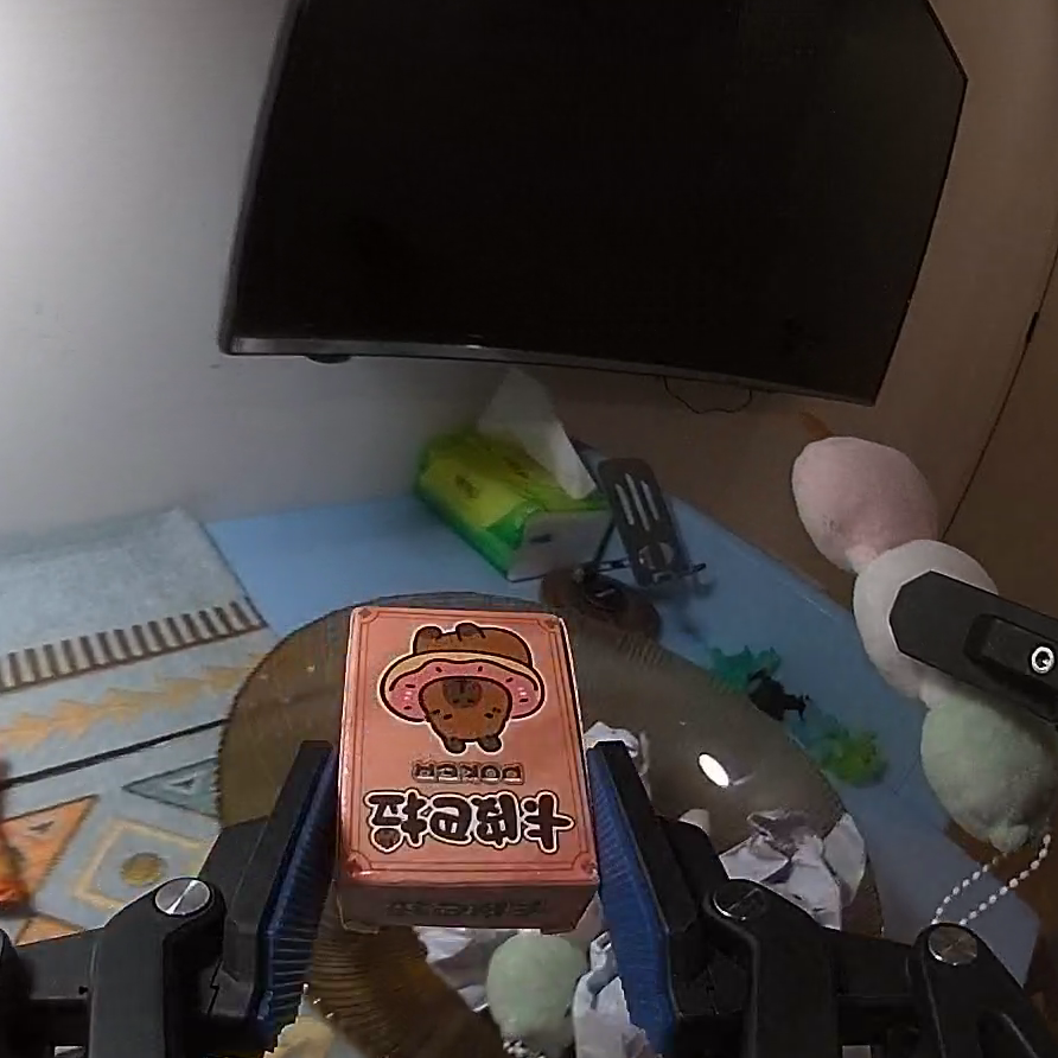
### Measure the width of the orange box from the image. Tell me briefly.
Around 39 millimeters, I'd say.

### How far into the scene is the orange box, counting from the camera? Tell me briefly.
Maybe 115 millimeters.

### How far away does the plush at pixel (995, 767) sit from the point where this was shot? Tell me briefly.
Around 118 millimeters.

